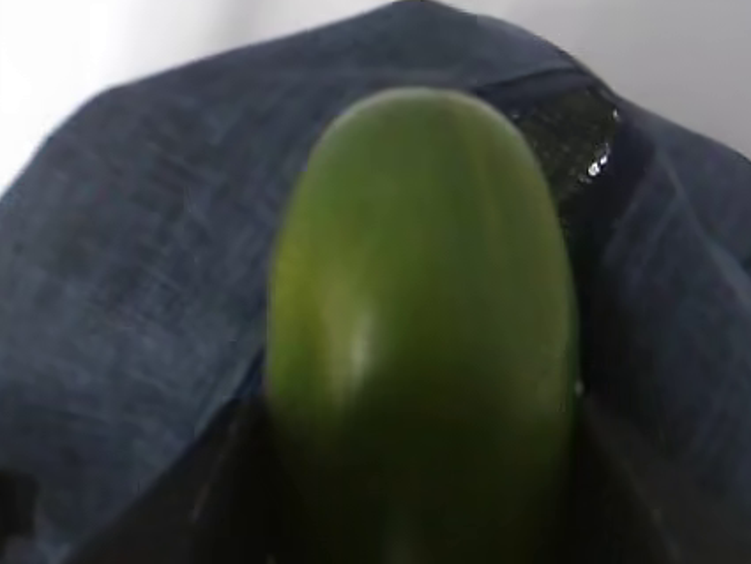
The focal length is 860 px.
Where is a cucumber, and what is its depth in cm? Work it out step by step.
Position in the image: (423, 366)
Edge pixels: (271, 412), (571, 412)
Span in pixels = 571 − 271 = 300 px
True span ≈ 3.5 cm
Distance = focal length × true span / span in pixels = 860 × 3.5 / 300 = 10.0 cm
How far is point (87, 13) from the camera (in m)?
0.50
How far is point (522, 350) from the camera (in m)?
0.10
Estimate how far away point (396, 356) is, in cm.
9.3
